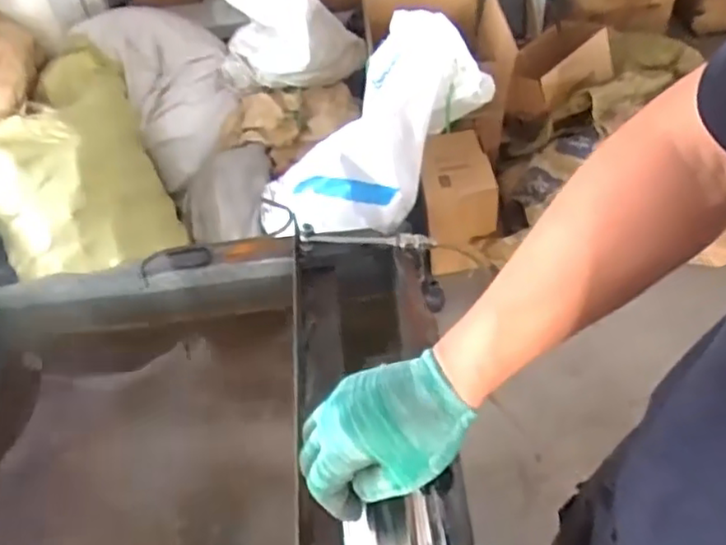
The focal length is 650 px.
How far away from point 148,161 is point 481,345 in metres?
1.585

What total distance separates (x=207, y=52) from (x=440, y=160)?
874mm

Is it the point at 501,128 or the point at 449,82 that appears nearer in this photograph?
the point at 449,82

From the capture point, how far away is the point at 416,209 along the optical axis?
1.546 metres

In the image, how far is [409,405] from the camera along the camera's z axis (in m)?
0.453

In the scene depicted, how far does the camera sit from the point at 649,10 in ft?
6.741

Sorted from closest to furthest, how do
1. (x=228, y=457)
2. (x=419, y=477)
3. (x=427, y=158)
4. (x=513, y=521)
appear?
(x=419, y=477) < (x=228, y=457) < (x=513, y=521) < (x=427, y=158)

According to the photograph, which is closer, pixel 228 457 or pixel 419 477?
pixel 419 477

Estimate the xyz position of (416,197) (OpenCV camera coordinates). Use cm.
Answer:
(12.8, -17.9, 150.8)

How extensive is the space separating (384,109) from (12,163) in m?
0.901

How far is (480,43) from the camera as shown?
1718 mm

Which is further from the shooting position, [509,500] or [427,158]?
[427,158]

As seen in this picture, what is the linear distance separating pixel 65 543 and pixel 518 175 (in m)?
1.293

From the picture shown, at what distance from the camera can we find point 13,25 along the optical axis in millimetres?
1749

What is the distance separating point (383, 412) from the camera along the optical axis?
453mm

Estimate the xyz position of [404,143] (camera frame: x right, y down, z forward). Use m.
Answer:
(0.093, -0.289, 1.420)

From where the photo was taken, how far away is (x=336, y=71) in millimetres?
1891

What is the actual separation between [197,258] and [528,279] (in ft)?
1.648

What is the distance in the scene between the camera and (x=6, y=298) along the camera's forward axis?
2.786 ft

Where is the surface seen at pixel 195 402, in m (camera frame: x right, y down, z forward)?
(-0.216, 0.167, 0.864)

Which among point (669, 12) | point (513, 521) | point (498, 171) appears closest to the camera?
point (513, 521)

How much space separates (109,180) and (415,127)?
0.799m

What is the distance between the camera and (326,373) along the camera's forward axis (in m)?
0.725
